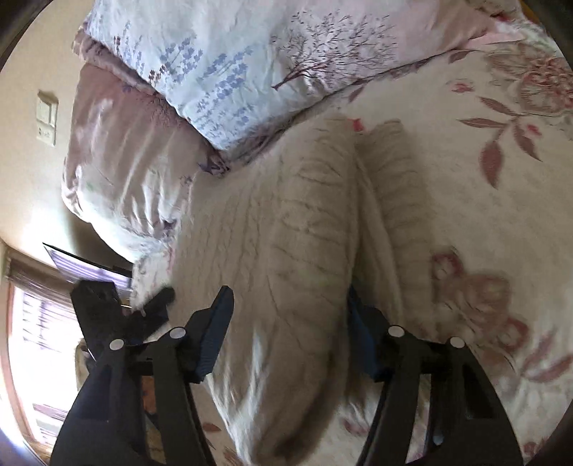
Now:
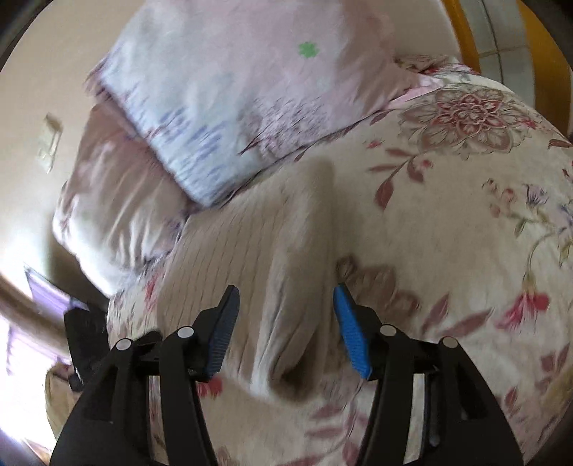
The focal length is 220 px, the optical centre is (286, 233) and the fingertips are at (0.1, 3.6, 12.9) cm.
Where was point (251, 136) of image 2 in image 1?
[291, 64]
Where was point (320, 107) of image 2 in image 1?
[389, 29]
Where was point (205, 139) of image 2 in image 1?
[225, 72]
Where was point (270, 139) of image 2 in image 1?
[317, 68]
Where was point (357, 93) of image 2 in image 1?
[435, 20]
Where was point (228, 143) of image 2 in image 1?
[258, 73]
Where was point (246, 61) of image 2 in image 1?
out of view
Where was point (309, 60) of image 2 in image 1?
out of view
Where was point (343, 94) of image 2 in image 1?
[418, 17]
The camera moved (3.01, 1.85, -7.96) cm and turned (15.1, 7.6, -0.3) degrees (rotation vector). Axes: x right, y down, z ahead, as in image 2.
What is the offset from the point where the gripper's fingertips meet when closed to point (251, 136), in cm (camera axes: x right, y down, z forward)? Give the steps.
In image 1: (291, 64)
Lens distortion: too large to triangulate
Depth by eye ≈ 29.0 cm
Right of the camera ≈ -4.9 cm
Down from the camera ≈ -13.8 cm
From the fingertips = (right, down, depth) − fingertips = (-4.9, -13.8, 29.0) − (0.1, 3.6, 12.9) = (-5.0, -17.4, 16.1) cm
Between the fingers? no
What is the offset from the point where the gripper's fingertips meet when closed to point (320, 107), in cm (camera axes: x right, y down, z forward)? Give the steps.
In image 1: (389, 29)
Lens distortion: too large to triangulate
Depth by eye ≈ 25.2 cm
Right of the camera ≈ 4.6 cm
Down from the camera ≈ -16.5 cm
From the fingertips = (right, down, depth) − fingertips = (4.6, -16.5, 25.2) − (0.1, 3.6, 12.9) = (4.5, -20.1, 12.3) cm
Between the fingers? no
